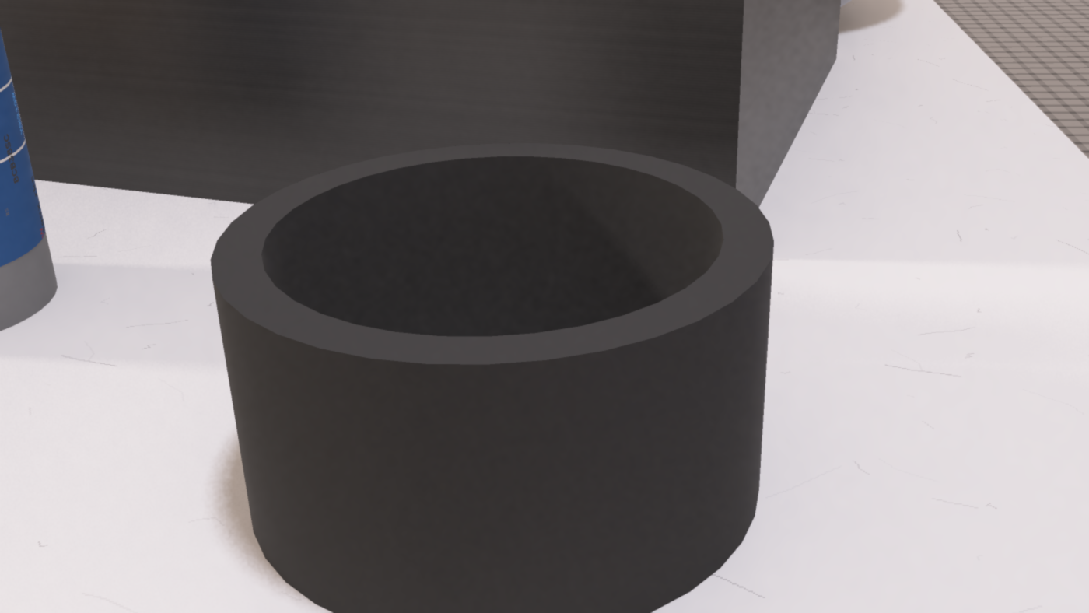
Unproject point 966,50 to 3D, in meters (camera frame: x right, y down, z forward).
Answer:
(0.168, -0.102, 0.484)

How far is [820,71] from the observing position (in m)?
0.433

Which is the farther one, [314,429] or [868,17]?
[868,17]

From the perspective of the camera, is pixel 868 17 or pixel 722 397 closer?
pixel 722 397

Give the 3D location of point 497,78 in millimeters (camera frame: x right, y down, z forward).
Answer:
(-12, -58, 309)

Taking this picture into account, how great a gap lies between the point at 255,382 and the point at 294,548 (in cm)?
2.9

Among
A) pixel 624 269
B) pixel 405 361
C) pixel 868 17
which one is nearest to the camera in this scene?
pixel 405 361

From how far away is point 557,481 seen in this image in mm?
171

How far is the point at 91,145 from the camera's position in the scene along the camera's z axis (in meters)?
0.363

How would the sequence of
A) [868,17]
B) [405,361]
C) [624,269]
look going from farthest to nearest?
[868,17]
[624,269]
[405,361]

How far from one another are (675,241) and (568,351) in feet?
0.219

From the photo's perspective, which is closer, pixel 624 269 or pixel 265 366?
pixel 265 366

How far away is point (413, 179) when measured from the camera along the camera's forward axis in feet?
0.770

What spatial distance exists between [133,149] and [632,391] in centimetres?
23.8

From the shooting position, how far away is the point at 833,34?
0.457 meters

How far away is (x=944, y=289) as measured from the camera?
0.288 m

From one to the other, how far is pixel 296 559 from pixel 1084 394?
6.21 inches

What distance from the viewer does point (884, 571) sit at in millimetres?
196

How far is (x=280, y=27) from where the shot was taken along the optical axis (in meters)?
0.324

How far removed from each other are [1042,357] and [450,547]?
0.147 metres

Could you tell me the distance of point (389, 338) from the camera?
16.9 cm

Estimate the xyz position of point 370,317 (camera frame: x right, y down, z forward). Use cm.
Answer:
(-3.4, 0.2, 24.0)

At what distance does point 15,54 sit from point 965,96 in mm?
311
